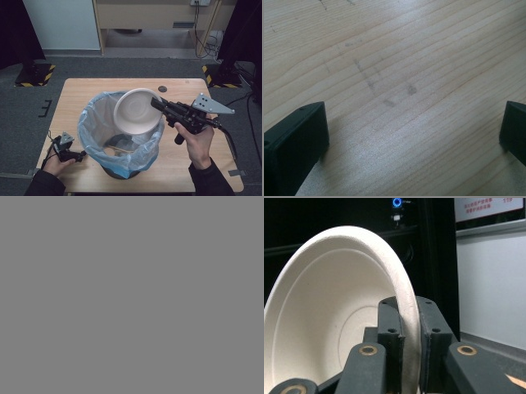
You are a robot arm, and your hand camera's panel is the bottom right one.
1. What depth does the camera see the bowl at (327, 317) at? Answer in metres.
0.201
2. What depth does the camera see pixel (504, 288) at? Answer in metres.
1.611
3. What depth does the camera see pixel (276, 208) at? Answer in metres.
1.148
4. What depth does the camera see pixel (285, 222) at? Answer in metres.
1.179
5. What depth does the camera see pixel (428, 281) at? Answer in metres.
1.715
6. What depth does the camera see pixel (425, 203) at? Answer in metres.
1.531
